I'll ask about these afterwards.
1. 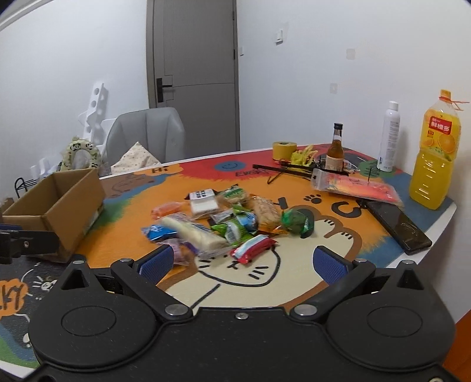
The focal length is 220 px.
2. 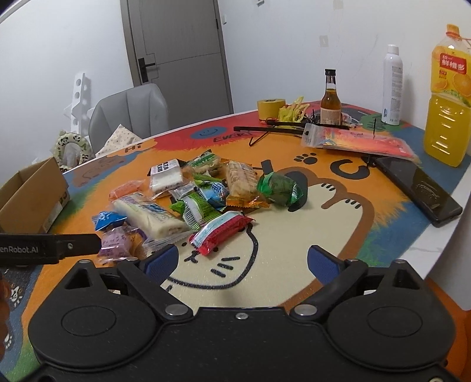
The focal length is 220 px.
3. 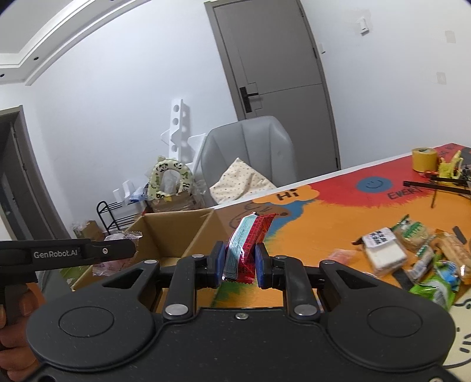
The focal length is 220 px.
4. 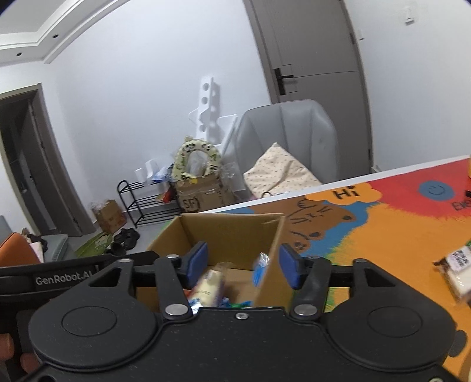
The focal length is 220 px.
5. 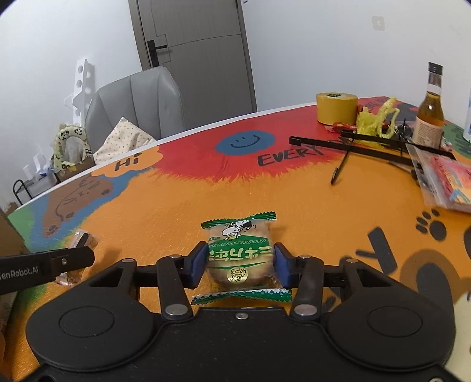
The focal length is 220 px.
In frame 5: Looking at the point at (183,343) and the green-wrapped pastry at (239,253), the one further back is the green-wrapped pastry at (239,253).
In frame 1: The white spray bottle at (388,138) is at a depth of 0.578 m.
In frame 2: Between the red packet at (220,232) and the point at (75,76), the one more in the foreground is the red packet at (220,232).
